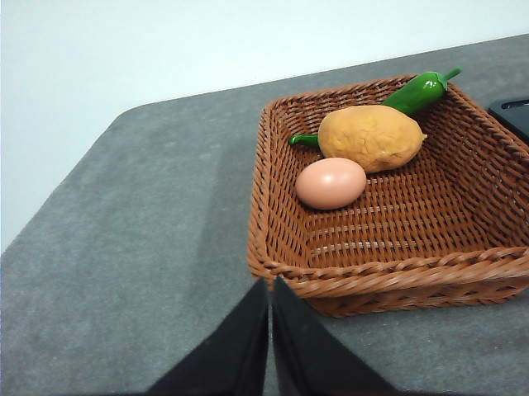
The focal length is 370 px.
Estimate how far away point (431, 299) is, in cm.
22.6
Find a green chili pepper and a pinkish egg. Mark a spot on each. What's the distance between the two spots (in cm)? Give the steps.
Green chili pepper: pixel (421, 91), depth ≈ 36.1 cm
Pinkish egg: pixel (331, 182), depth ≈ 29.8 cm
Difference in the image plane ≈ 13.1 cm
Depth difference = 36.1 - 29.8 = 6.3 cm
Total distance = sqrt(difference in the image plane^2 + depth difference^2) = sqrt(13.1^2 + 6.3^2) = 14.5 cm
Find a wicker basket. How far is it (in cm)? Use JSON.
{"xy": [273, 248], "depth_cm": 23.2}
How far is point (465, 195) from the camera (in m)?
0.30
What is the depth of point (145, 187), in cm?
43.9
